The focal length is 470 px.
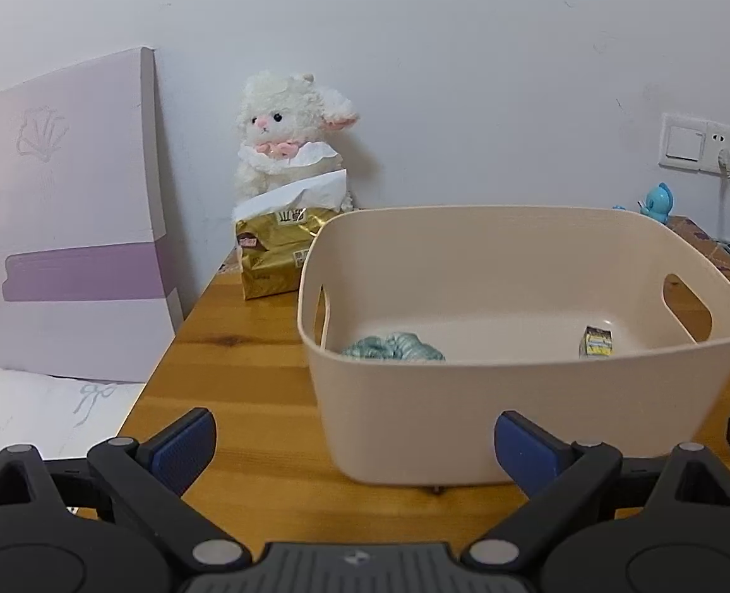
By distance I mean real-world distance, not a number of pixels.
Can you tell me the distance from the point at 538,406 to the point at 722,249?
0.592m

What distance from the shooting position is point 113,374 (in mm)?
754

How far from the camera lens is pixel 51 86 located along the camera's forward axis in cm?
58.0

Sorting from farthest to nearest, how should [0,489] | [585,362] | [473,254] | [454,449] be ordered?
[473,254]
[454,449]
[585,362]
[0,489]

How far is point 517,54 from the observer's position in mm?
583

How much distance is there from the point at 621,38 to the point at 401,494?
2.214 ft

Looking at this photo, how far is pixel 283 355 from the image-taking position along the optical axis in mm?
423

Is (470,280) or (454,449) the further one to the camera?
(470,280)

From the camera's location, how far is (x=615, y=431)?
0.242m

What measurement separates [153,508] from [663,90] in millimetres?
801

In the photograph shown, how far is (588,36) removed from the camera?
1.823 ft

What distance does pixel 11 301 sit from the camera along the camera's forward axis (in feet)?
2.329

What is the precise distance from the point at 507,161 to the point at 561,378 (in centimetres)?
52.7

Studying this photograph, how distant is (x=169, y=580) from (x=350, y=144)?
26.41 inches

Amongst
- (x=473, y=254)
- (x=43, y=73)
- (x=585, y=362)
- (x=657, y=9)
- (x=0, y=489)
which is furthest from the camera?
(x=43, y=73)

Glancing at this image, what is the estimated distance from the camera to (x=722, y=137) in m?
0.597

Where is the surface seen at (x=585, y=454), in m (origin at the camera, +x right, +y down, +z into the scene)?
(0.049, 0.035, 0.093)

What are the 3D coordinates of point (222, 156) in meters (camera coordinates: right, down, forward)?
(-0.218, -0.216, 0.684)

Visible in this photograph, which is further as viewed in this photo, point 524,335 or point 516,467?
point 524,335

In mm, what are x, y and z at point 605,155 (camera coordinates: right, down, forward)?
(375, -219, 646)

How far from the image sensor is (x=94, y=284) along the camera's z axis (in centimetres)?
68.3

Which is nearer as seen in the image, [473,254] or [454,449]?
[454,449]

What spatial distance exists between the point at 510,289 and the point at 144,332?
57.7cm
